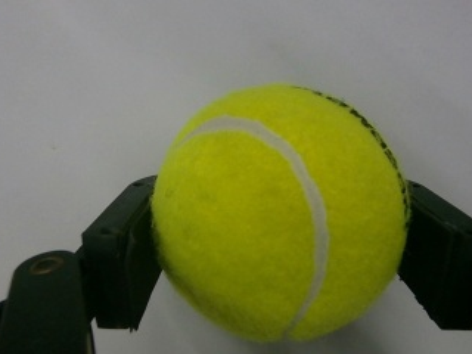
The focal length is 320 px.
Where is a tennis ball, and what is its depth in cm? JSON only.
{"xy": [279, 204], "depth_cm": 6.2}
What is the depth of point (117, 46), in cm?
14.7
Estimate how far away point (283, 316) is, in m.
0.066
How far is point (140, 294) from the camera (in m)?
0.074
